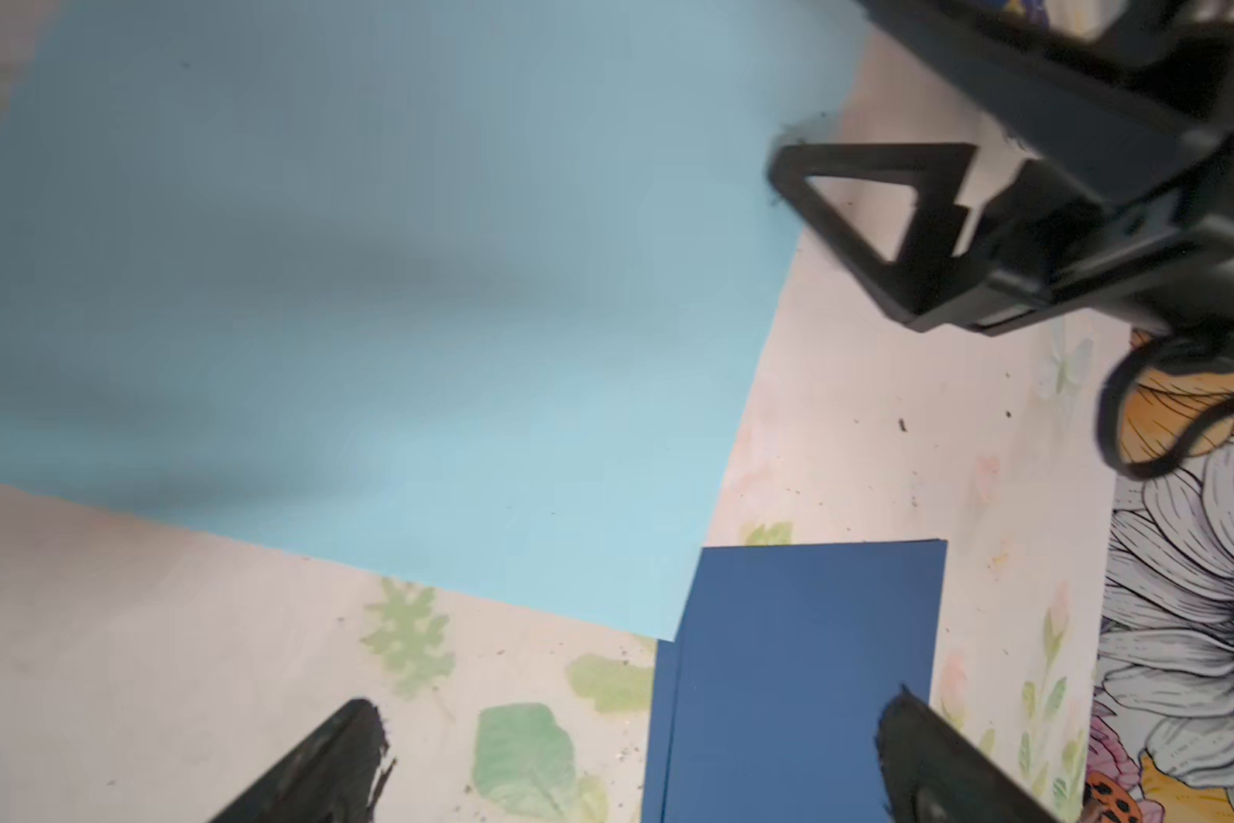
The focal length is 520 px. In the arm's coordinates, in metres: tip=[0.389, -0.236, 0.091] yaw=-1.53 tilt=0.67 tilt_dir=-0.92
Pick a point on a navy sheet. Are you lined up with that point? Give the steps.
Navy sheet: at (795, 711)
Spot straight below the gripper: (496, 585)
Offset right in the image ≈ 0.141 m
Offset up in the image ≈ -0.089 m
Image right, in the arm's axes = (cos(yaw), sin(yaw)) = (cos(-1.53), sin(-1.53)) = (0.041, -0.999)
Image up, in the arm's axes = (-sin(yaw), cos(yaw)) = (0.999, 0.041)
Move = offset right · image right + offset up · image up = 0.141 · (0.041, -0.999) + (-0.089) · (0.999, 0.041) = (-0.083, -0.145) m
Target = tip + move = (0.389, -0.236) + (-0.083, -0.145) = (0.306, -0.381) m
Distance to move = √((-0.083)² + (-0.145)²) = 0.167 m
Lined up (within 0.02 m)? 0.167 ≥ 0.02, so no
